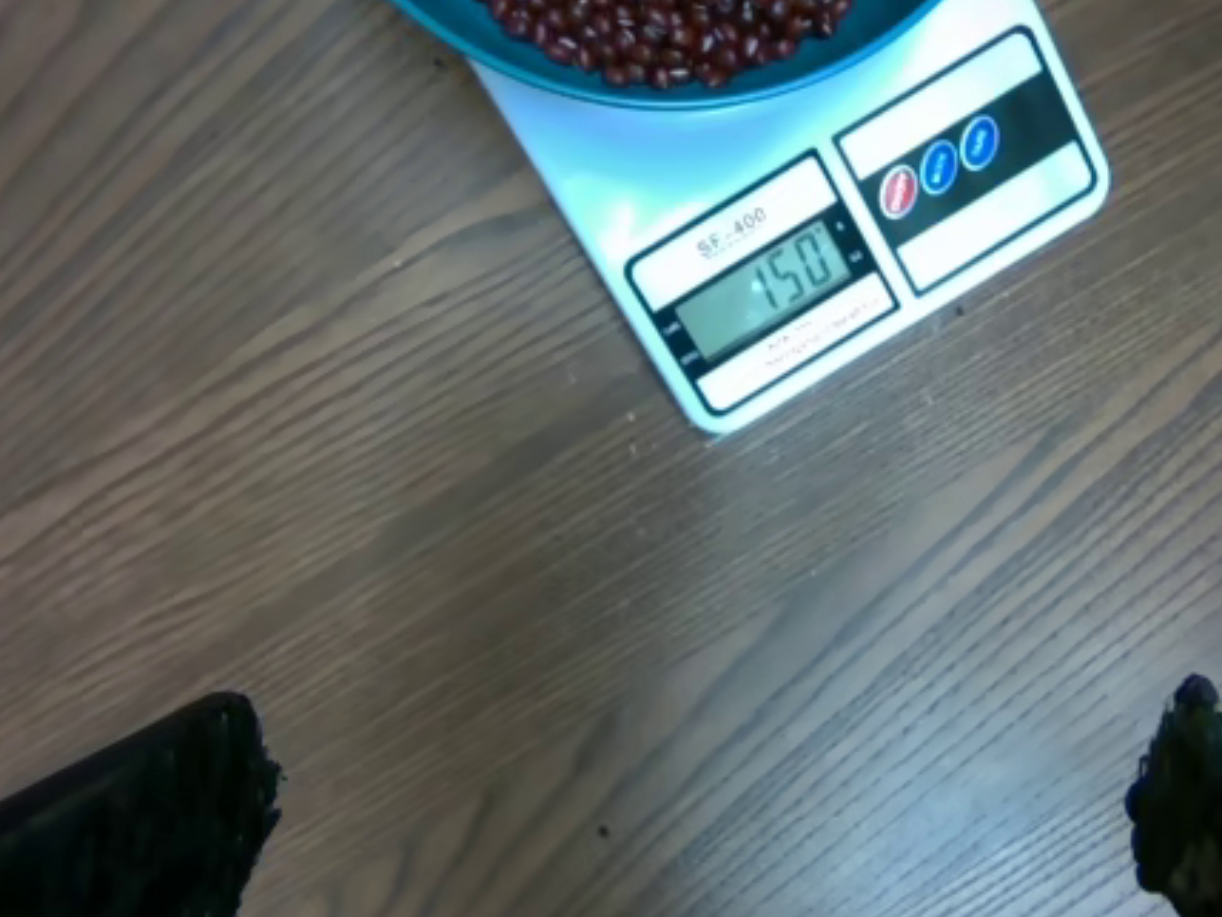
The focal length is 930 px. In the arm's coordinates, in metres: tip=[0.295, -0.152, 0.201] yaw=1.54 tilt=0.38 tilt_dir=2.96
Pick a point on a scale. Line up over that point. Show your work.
Scale: at (793, 217)
Where the gripper would land: (681, 472)
Gap right in the picture ≈ 0.033 m
Gap up in the picture ≈ 0.080 m
Picture right, in the arm's axes = (cos(yaw), sin(yaw)) = (cos(1.54), sin(1.54)) = (0.031, 1.000)
Picture up, in the arm's axes = (-sin(yaw), cos(yaw)) = (-1.000, 0.031)
Move = gap right × picture right + gap up × picture up = 0.033 × (0.031, 1.000) + 0.080 × (-1.000, 0.031) = (-0.079, 0.035) m
Goal = tip + move = (0.295, -0.152) + (-0.079, 0.035) = (0.216, -0.117) m
Length of the move = √((-0.079)² + 0.035²) = 0.086 m
Lined up already (within 0.02 m)? 0.086 ≥ 0.02, so no
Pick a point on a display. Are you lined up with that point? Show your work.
Display: at (793, 274)
Where the gripper would land: (681, 472)
Gap right in the picture ≈ 0.033 m
Gap up in the picture ≈ 0.064 m
Picture right, in the arm's axes = (cos(yaw), sin(yaw)) = (cos(1.54), sin(1.54)) = (0.031, 1.000)
Picture up, in the arm's axes = (-sin(yaw), cos(yaw)) = (-1.000, 0.031)
Move = gap right × picture right + gap up × picture up = 0.033 × (0.031, 1.000) + 0.064 × (-1.000, 0.031) = (-0.063, 0.035) m
Goal = tip + move = (0.295, -0.152) + (-0.063, 0.035) = (0.232, -0.117) m
Length of the move = √((-0.063)² + 0.035²) = 0.072 m
Lined up (within 0.02 m)? 0.072 ≥ 0.02, so no
